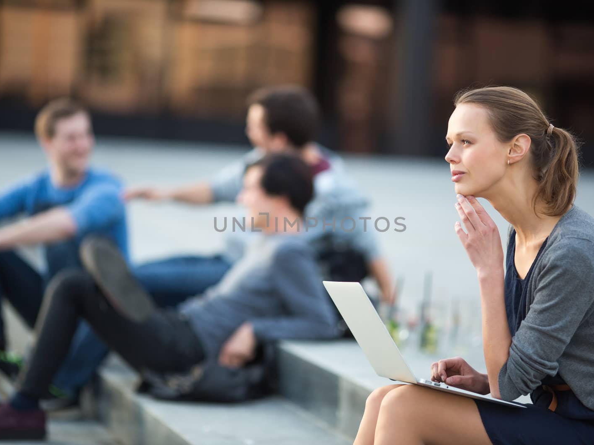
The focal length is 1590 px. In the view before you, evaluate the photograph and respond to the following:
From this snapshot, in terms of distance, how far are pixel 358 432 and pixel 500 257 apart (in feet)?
1.98

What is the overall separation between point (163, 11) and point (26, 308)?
25685 mm

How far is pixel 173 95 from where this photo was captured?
33176 mm

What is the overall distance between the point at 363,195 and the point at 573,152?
4.29m

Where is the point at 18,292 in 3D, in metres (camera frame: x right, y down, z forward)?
(-1.30, 0.33, 7.45)

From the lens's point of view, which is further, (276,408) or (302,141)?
(302,141)

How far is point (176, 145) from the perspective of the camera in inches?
1275

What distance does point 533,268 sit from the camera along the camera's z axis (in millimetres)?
3490

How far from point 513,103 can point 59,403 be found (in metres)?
4.19

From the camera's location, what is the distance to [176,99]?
109ft

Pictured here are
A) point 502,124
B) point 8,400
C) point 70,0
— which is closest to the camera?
point 502,124

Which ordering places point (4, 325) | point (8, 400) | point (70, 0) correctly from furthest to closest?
point (70, 0) > point (4, 325) > point (8, 400)

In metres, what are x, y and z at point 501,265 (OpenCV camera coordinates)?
(0.46, 0.10, 3.54)

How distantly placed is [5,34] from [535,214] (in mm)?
28245

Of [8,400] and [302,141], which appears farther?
[302,141]

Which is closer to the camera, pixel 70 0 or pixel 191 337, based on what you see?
pixel 191 337

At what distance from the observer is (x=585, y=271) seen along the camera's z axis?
3.27 metres

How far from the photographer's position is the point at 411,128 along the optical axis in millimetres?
29423

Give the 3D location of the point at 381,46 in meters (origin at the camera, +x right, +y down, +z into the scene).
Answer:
(1.82, -3.80, 34.36)

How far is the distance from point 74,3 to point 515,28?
929 cm

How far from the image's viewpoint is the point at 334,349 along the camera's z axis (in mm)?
6398

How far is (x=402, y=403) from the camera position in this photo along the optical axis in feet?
11.7

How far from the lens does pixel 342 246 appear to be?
7.46 m
